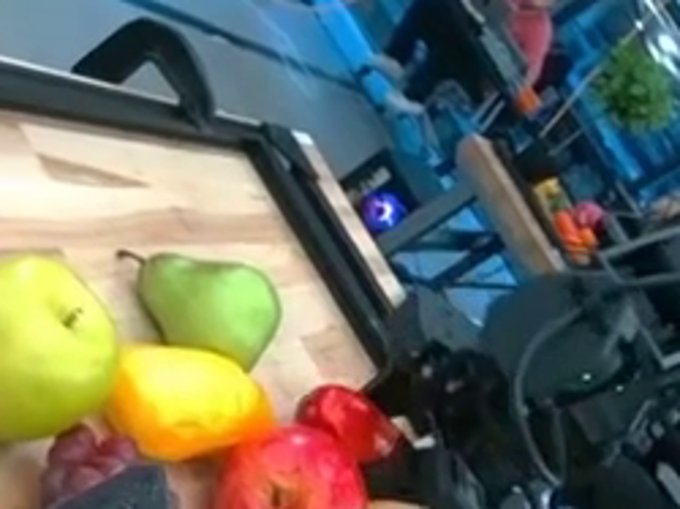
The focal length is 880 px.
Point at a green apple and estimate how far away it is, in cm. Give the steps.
Pixel: (23, 327)
Opposite edges: (20, 257), (20, 439)
Apparent size = 439 − 257 = 182 px
Physical size ≈ 7.6 cm
Depth = focal length × physical size ÷ apparent size = 880 × 7.6 ÷ 182 = 36.7 cm
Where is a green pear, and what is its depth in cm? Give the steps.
Pixel: (208, 300)
Opposite edges: (137, 281), (275, 326)
Apparent size = √((275 − 137)² + (326 − 281)²) = 145 px
Physical size ≈ 8.6 cm
Depth = focal length × physical size ÷ apparent size = 880 × 8.6 ÷ 145 = 52.2 cm
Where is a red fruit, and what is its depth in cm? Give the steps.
Pixel: (286, 499)
Opposite edges: (214, 506), (362, 487)
Apparent size = √((362 − 214)² + (506 − 487)²) = 149 px
Physical size ≈ 8.1 cm
Depth = focal length × physical size ÷ apparent size = 880 × 8.1 ÷ 149 = 47.8 cm
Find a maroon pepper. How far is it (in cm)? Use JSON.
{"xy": [335, 409], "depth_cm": 55.0}
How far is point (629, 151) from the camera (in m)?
4.02
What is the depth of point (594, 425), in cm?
69.0
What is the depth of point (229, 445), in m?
0.47
